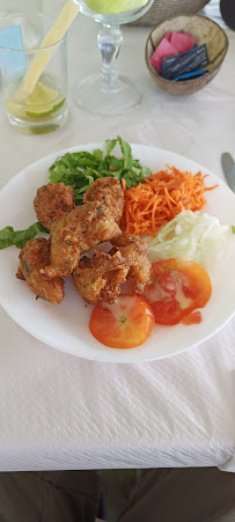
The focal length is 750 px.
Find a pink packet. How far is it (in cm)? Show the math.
Pixel: (162, 53)
Edges: (154, 66), (170, 42)
Apparent span = √((170 - 154)² + (66 - 42)²) = 29 px
Physical span ≈ 3.9 cm
Distance from the camera = focal length · physical span / apparent span = 750 · 3.9 / 29 = 100.9 cm
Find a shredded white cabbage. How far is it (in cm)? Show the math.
Pixel: (190, 239)
Edges: (147, 243), (230, 234)
Apparent span = √((230 - 147)² + (243 - 234)²) = 83 px
Physical span ≈ 9.1 cm
Distance from the camera = focal length · physical span / apparent span = 750 · 9.1 / 83 = 82.2 cm
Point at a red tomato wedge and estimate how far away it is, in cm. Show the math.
Pixel: (177, 289)
Edges: (156, 322), (195, 263)
Apparent span = √((195 - 156)² + (322 - 263)²) = 71 px
Physical span ≈ 7.1 cm
Distance from the camera = focal length · physical span / apparent span = 750 · 7.1 / 71 = 75.0 cm
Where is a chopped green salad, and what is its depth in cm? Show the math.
Pixel: (97, 168)
Edges: (50, 174), (149, 169)
Apparent span = √((149 - 50)² + (174 - 169)²) = 99 px
Physical span ≈ 11.5 cm
Distance from the camera = focal length · physical span / apparent span = 750 · 11.5 / 99 = 87.1 cm
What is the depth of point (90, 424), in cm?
70.4
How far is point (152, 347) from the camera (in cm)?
71.7
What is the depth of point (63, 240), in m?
0.749
